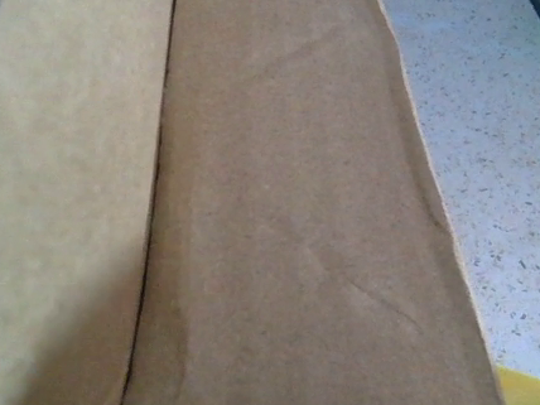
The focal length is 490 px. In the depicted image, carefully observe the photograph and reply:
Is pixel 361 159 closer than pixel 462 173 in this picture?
Yes

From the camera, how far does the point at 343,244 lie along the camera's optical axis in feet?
0.231

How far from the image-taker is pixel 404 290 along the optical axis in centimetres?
6.7

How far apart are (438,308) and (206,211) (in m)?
0.035

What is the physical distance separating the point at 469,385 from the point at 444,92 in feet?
1.104

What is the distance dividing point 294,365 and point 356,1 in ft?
0.268

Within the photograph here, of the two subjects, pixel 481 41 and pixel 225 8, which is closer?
pixel 225 8

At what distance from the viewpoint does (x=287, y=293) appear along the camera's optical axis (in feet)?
0.215

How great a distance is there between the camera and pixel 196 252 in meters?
0.069

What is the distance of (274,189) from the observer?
7.5 centimetres

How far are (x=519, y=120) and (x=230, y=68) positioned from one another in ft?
1.065

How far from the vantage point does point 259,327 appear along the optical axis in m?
0.062

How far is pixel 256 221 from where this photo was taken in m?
0.072

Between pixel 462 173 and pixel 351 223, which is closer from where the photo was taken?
pixel 351 223

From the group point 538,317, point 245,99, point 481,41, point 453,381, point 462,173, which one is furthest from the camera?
point 481,41

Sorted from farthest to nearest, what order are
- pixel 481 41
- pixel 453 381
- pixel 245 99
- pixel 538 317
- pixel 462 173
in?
pixel 481 41 > pixel 462 173 > pixel 538 317 > pixel 245 99 > pixel 453 381

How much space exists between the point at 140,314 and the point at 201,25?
60 millimetres

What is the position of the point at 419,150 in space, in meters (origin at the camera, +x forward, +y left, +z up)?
(0.082, -0.025, 0.009)

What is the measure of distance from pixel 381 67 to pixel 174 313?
6.1 cm

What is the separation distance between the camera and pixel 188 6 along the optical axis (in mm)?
102

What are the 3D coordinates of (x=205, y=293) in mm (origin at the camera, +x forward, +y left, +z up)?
(65, 8, -12)

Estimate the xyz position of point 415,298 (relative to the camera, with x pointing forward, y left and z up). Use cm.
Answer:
(6.6, -2.0, -1.3)

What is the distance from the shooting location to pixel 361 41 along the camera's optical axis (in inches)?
3.90
